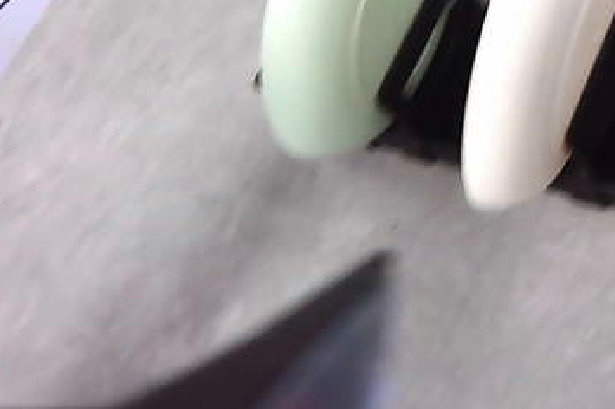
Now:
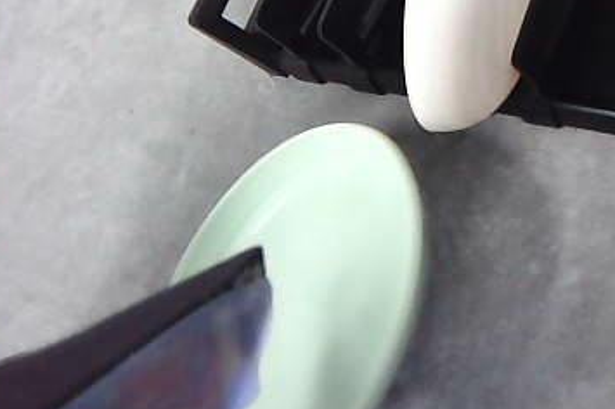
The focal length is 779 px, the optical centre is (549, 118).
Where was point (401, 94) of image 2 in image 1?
[452, 165]
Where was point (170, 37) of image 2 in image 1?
[234, 90]
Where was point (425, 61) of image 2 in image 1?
[480, 143]
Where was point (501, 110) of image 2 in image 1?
[549, 188]
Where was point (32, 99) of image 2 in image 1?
[95, 142]
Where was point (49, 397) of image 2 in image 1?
on the gripper
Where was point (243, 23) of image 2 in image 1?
hidden
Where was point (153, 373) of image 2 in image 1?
on the gripper
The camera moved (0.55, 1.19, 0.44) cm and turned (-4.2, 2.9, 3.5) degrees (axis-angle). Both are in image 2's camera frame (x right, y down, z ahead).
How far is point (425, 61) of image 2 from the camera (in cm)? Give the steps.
In image 1: (480, 143)
Lens distortion: small
With the camera's turn undone = (480, 143) rotated by (4.2, -2.9, -3.5) degrees = (440, 91)
Parallax in y = 91 - 61 = 30 px
Pixels from centre = 91 - 118 = -27 px
Depth = (focal length * move down - pixels from centre * move ahead) / parallax = (779 * 1.19 - (-27) * 0.44) / 30 = (927.01 - (-11.88)) / 30 = 938.89 / 30 = 31.3 cm
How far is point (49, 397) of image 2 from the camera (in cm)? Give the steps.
In image 1: it moves with the camera, so can't triangulate
Estimated depth ~ 8.0 cm
